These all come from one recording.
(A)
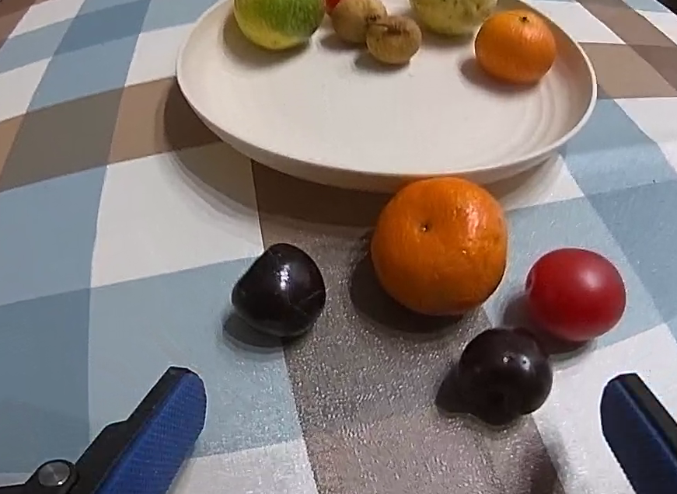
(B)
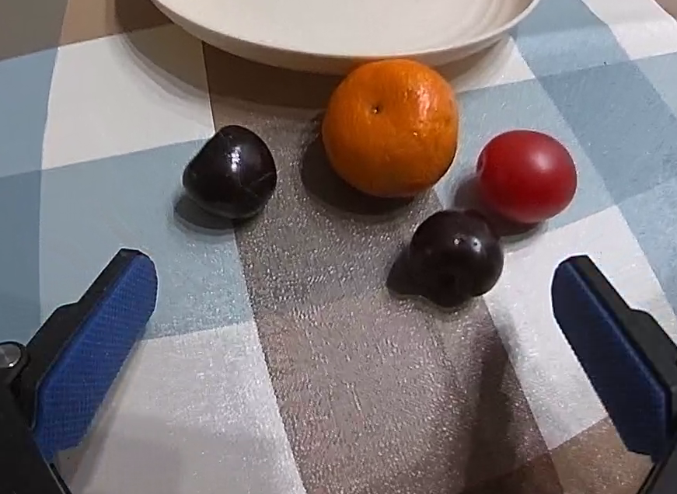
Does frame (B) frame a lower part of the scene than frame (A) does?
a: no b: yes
b
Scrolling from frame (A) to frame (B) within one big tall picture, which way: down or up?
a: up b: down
b
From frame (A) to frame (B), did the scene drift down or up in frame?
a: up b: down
a
